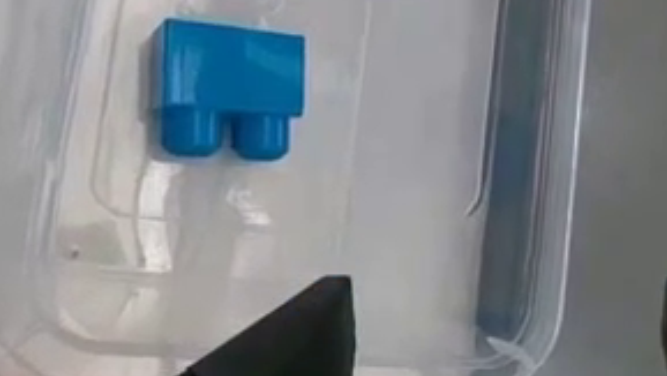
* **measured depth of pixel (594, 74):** 156cm.
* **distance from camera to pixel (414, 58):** 43cm.
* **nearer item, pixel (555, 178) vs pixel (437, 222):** Pixel (555, 178).
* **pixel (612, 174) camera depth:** 156cm.
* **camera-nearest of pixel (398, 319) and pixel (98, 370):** Pixel (98, 370).
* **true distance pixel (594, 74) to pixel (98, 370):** 141cm.
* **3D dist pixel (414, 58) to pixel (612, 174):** 127cm.
